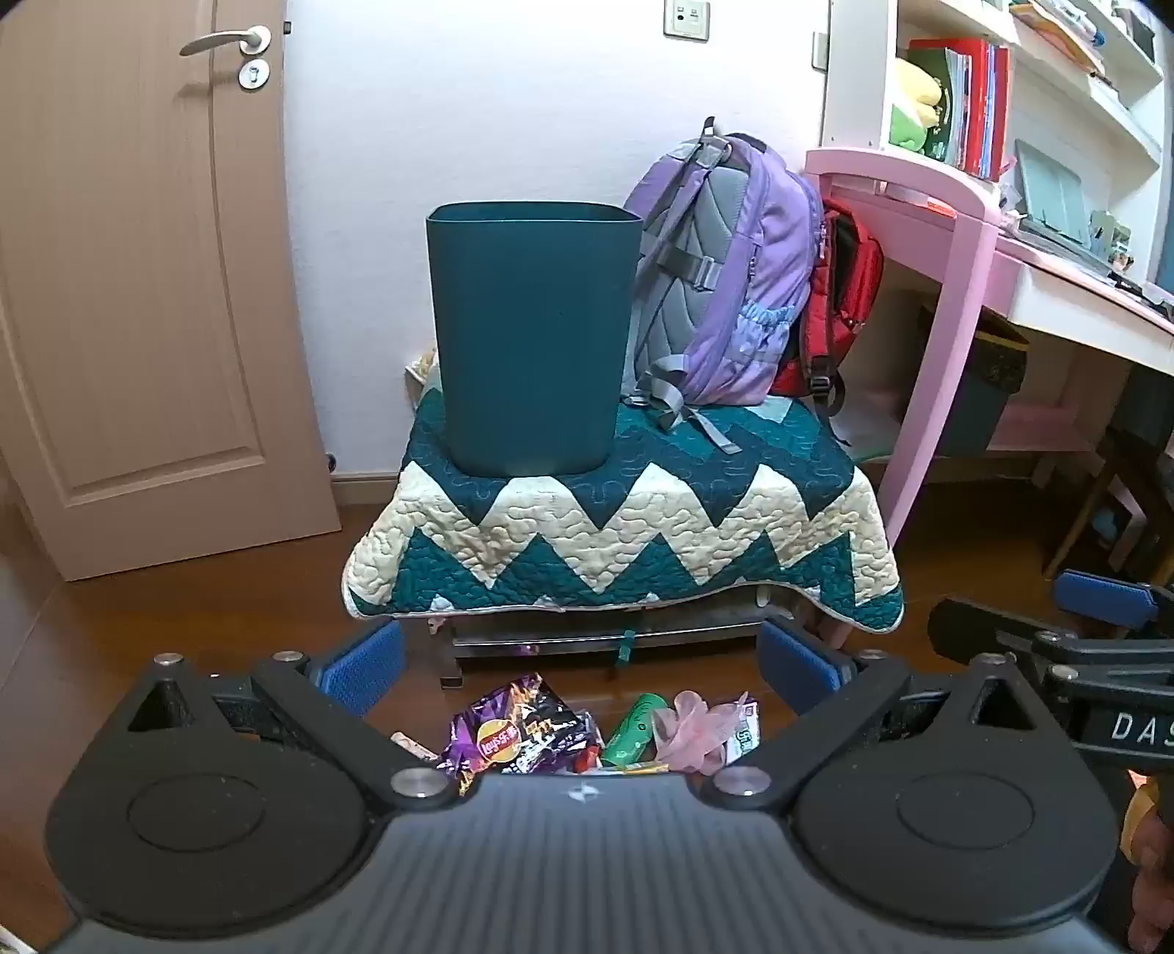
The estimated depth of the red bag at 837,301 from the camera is 761 mm.
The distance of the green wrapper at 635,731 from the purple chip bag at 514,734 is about 171 mm.
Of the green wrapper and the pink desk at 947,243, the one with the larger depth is the green wrapper.
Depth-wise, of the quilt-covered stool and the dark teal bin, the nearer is the dark teal bin.
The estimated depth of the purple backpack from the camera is 675 mm.
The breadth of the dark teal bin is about 198 mm.
